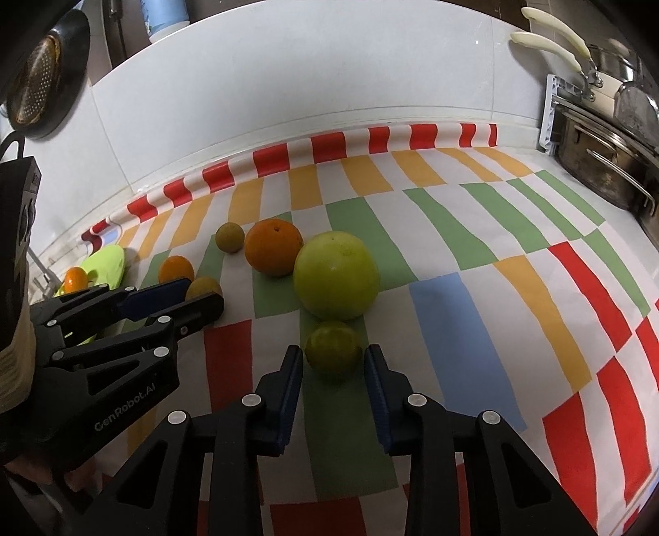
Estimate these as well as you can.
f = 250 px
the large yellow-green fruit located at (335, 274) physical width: 45 mm
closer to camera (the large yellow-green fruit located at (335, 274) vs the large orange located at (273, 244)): The large yellow-green fruit
